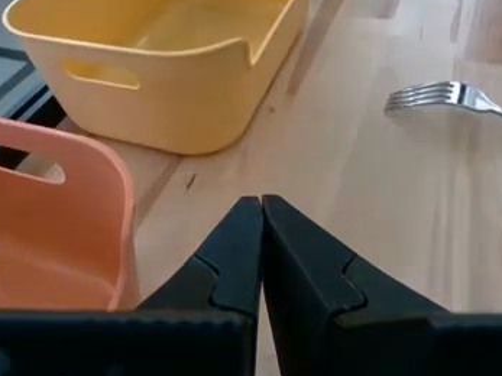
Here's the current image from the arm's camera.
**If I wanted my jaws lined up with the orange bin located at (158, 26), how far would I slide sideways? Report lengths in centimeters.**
Left 6.2 cm

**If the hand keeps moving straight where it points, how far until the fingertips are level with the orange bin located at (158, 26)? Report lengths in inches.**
11.4 in

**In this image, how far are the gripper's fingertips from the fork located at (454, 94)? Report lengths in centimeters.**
20.6 cm

